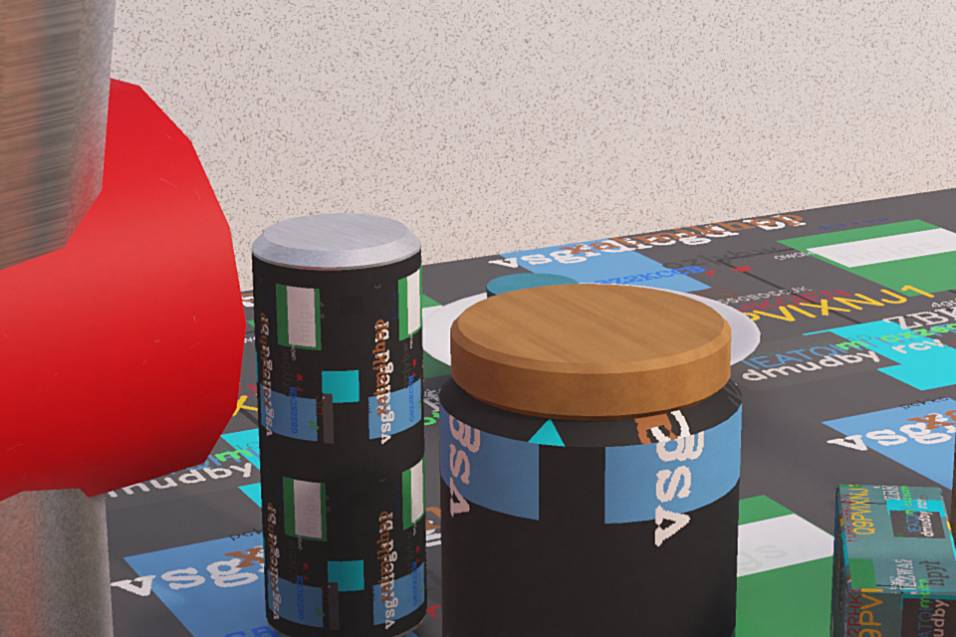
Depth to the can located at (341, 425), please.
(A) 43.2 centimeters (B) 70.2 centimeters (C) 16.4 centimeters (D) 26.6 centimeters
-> B
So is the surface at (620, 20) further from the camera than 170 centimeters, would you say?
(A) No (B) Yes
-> A
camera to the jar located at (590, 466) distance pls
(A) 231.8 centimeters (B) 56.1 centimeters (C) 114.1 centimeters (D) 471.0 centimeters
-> B
